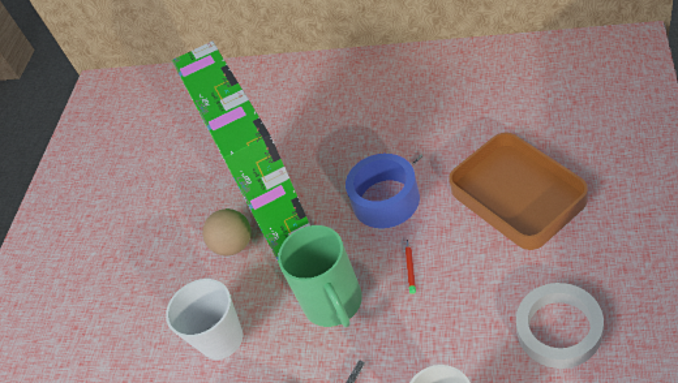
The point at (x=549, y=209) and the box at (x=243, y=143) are 43.9 cm apart.
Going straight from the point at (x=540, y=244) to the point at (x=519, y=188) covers 10.4 cm.
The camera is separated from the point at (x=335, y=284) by 96.0 cm.
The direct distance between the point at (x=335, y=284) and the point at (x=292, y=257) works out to 7.7 cm.
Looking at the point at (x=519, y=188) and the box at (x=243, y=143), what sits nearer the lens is the box at (x=243, y=143).
